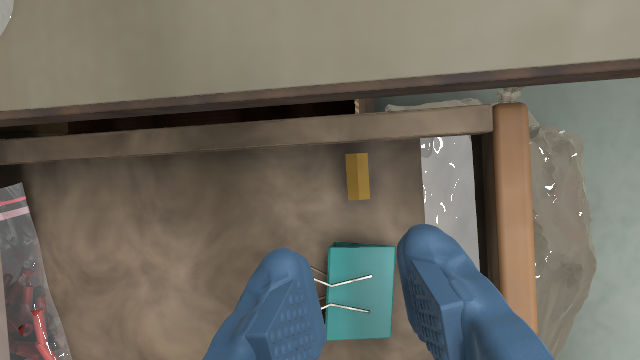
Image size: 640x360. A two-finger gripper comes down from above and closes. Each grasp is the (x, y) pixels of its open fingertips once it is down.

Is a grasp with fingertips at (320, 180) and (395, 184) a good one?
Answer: Yes

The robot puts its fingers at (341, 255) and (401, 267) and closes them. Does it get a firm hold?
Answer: No

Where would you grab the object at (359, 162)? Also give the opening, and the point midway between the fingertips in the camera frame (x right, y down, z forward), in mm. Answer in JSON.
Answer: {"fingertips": [[322, 176], [394, 176]], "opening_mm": 32, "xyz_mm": [17, -2, 263]}

